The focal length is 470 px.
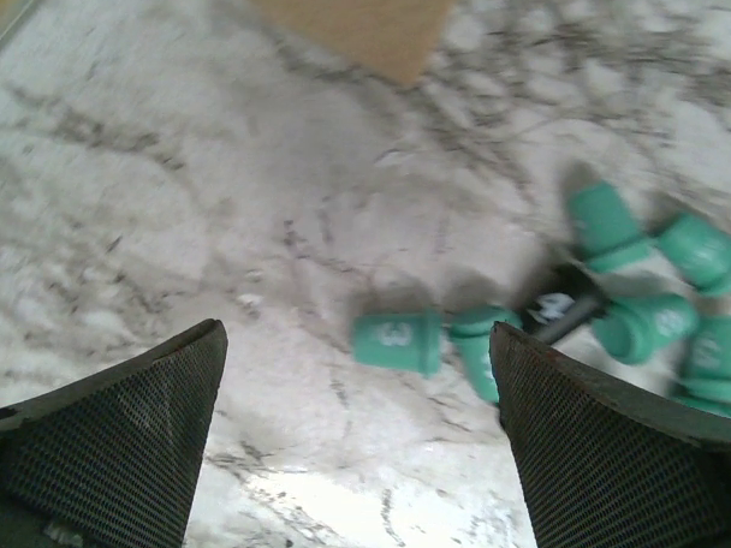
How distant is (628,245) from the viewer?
0.230 metres

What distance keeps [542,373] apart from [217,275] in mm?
184

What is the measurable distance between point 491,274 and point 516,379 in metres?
0.138

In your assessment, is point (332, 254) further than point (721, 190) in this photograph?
No

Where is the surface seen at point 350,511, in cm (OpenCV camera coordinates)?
(-0.8, 12.7, 25.1)

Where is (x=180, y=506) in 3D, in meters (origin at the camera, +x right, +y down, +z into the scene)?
(-0.046, 0.058, 0.115)

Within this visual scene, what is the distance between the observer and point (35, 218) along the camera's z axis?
241 millimetres

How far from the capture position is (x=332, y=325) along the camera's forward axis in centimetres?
25.2

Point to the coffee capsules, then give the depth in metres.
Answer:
(645, 326), 0.231 metres

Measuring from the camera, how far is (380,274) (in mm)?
255

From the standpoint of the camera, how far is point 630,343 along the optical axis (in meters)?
0.234

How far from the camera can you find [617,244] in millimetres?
234

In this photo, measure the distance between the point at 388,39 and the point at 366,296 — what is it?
0.457 feet

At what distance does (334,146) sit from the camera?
0.833 ft

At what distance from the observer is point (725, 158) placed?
0.897 ft

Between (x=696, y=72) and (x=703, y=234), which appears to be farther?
(x=696, y=72)

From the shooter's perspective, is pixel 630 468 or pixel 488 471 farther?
pixel 488 471

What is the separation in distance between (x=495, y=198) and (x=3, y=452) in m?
0.243
